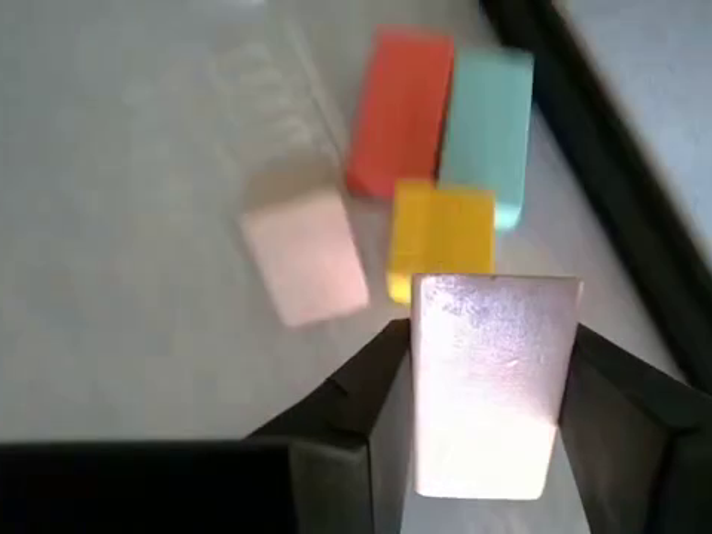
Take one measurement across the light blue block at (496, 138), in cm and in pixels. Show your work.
Actual size ≈ 2.9 cm
Edges: (445, 135), (526, 141)
Size in the image = √((526 − 445)² + (141 − 135)²) = 81 px
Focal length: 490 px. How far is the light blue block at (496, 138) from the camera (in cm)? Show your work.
Distance from the camera = focal length × actual size ÷ size in the image = 490 × 2.9 ÷ 81 = 17.5 cm
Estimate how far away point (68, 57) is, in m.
0.189
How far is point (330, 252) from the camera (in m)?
0.153
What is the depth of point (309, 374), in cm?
16.1
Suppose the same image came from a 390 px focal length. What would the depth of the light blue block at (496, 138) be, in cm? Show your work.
Distance from the camera = focal length × actual size ÷ size in the image = 390 × 2.9 ÷ 81 = 14.0 cm
